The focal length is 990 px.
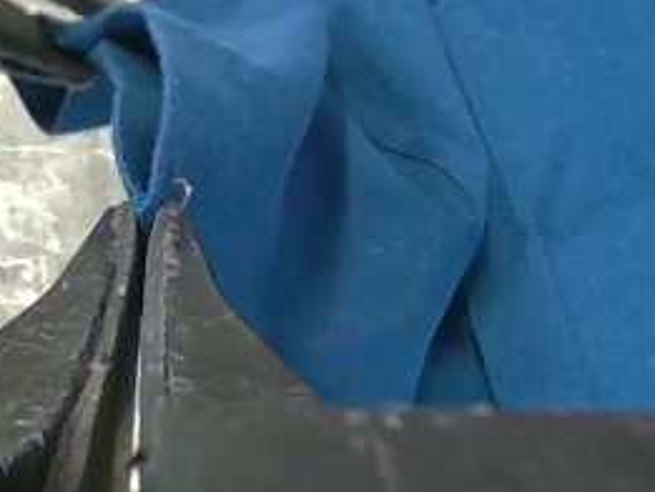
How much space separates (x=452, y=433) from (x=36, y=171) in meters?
0.34

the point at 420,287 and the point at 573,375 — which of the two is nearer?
the point at 420,287

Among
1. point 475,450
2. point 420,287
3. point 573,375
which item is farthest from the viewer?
point 573,375

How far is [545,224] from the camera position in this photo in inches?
11.57

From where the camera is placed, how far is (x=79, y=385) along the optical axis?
8.3 centimetres

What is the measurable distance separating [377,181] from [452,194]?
43 millimetres

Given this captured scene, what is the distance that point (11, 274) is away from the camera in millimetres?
350

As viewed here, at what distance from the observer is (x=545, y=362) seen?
0.29 meters

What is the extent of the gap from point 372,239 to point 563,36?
96 millimetres

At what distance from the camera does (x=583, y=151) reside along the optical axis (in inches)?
11.57

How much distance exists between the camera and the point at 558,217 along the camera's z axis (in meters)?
0.29

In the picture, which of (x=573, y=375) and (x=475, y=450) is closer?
(x=475, y=450)

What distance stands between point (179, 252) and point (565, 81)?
20.2cm

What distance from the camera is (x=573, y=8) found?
299 millimetres

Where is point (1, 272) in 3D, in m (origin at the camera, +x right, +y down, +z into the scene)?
(-0.118, 0.010, 0.351)

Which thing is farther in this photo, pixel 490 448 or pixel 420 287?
pixel 420 287

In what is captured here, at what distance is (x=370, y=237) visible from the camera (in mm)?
253

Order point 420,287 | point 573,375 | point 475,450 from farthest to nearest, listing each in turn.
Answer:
point 573,375 → point 420,287 → point 475,450

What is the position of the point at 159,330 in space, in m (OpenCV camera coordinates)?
(-0.017, 0.008, 0.097)

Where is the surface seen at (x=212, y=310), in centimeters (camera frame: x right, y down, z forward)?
(-1.2, 0.6, 10.3)

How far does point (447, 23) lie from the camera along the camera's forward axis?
1.013ft

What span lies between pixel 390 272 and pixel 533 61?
0.09 m

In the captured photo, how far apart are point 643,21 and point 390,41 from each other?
73 mm
